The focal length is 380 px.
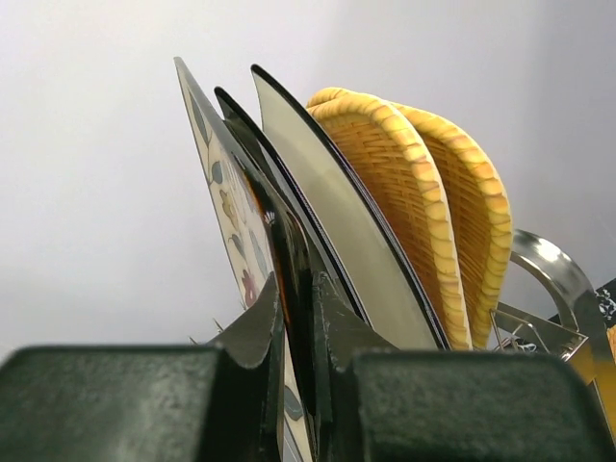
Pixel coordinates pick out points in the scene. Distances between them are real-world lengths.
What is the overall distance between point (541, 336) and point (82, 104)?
0.461 meters

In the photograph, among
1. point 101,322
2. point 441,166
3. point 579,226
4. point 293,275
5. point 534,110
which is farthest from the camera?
point 579,226

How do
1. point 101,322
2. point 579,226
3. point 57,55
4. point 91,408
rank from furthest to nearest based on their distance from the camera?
point 579,226
point 101,322
point 57,55
point 91,408

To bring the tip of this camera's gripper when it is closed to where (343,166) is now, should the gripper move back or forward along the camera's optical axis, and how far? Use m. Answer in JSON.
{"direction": "forward", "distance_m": 0.020}

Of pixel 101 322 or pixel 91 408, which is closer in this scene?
pixel 91 408

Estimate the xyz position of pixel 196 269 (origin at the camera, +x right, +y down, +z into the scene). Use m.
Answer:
(-0.144, 0.044, 0.479)

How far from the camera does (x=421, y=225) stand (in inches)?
7.10

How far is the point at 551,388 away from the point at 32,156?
497 millimetres

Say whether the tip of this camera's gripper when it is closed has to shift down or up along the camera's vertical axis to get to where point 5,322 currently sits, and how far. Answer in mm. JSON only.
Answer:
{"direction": "down", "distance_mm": 88}

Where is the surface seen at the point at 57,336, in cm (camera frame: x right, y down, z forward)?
(-31.8, 12.8, 46.8)

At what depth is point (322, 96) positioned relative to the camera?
26.1cm

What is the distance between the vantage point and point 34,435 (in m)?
0.029

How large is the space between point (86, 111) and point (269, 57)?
207 mm

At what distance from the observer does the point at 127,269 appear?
18.12 inches

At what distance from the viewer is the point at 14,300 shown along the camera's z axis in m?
0.443

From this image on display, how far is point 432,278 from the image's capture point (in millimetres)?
182

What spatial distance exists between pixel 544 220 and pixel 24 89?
692mm

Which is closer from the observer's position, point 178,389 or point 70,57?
point 178,389

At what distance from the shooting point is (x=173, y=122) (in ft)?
1.378

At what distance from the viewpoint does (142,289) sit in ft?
1.549

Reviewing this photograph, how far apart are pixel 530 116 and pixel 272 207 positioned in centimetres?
52.7

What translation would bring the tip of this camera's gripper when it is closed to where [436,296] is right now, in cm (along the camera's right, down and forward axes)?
(6.4, 1.1, 3.5)

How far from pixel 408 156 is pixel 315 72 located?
31.3cm

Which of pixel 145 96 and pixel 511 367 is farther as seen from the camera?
pixel 145 96

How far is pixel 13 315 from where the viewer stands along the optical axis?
0.448m

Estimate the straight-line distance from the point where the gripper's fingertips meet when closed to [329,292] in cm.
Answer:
3.3

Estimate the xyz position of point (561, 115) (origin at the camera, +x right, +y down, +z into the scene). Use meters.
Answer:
(0.354, -0.166, 0.520)
